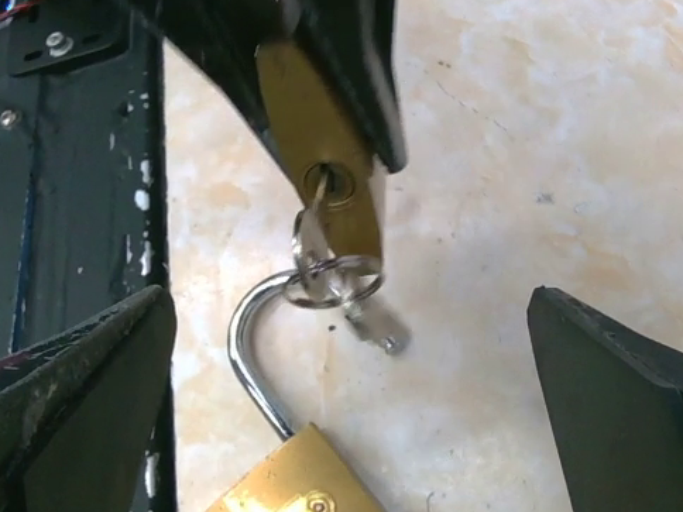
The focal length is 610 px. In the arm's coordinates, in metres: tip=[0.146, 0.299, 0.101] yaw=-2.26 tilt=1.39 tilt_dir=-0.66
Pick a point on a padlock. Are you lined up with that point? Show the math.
Padlock: at (299, 505)
Where the gripper would land if lowered vertically: (402, 391)
Offset right in the image ~ -0.034 m
Offset up in the image ~ -0.040 m
Image right, in the arm's axes = (cos(yaw), sin(yaw)) = (cos(-2.26), sin(-2.26)) = (-0.636, -0.772)
Image up, in the arm's axes = (-sin(yaw), cos(yaw)) = (0.772, -0.636)
Move = offset right * image right + offset up * image up = -0.034 * (-0.636, -0.772) + (-0.040) * (0.772, -0.636) = (-0.009, 0.052) m
New position = tip + move = (0.146, 0.299) + (-0.009, 0.052) = (0.137, 0.351) m
Length of the move = sqrt((-0.009)**2 + 0.052**2) = 0.053 m
Lined up (within 0.02 m)? 0.053 >= 0.02, so no
